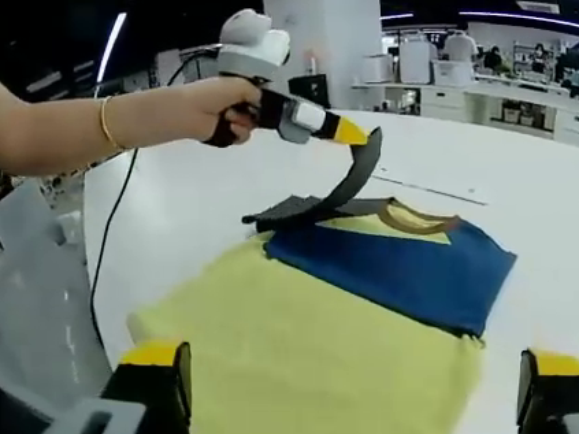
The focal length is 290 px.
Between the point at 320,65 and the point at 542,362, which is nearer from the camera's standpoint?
the point at 542,362

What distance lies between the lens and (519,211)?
36.5 cm

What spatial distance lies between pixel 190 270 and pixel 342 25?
295.6 cm

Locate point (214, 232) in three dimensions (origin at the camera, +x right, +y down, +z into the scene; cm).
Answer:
(-13.4, 2.6, 49.9)

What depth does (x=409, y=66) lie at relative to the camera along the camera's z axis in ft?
6.870

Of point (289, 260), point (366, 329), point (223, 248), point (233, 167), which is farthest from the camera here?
point (233, 167)

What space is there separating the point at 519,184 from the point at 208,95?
0.563m

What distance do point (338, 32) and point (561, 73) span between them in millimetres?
4358

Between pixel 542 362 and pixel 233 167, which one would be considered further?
pixel 233 167

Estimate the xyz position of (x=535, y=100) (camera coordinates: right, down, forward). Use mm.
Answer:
(1852, -936, 1497)

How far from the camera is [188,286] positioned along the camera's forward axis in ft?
1.235

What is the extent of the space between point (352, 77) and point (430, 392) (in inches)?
120.16

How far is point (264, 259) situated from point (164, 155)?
3.213ft

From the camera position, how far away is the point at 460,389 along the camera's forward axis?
0.582 ft

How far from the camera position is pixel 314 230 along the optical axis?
427 mm

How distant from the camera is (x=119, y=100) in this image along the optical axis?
0.683ft

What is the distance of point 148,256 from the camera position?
468mm

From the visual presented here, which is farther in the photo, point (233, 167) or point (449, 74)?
point (449, 74)

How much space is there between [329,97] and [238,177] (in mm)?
2300

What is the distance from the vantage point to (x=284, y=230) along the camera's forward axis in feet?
1.447

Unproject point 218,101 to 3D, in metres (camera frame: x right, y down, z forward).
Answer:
(-0.068, -0.103, 0.244)

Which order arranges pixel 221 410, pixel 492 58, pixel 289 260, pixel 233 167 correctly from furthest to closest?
pixel 492 58, pixel 233 167, pixel 289 260, pixel 221 410

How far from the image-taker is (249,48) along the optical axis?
240 millimetres
